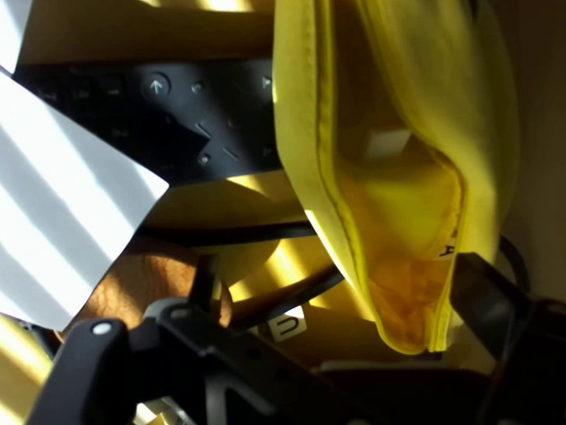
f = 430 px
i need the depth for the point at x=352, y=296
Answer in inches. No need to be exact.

Approximately 9 in

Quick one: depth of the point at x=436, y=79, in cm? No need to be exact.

Approximately 14 cm

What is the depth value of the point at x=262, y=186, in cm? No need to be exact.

Approximately 19 cm

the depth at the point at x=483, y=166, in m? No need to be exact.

Approximately 0.16 m

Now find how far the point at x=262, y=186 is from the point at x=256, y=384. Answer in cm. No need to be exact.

Approximately 12 cm

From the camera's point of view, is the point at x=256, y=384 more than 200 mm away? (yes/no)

No

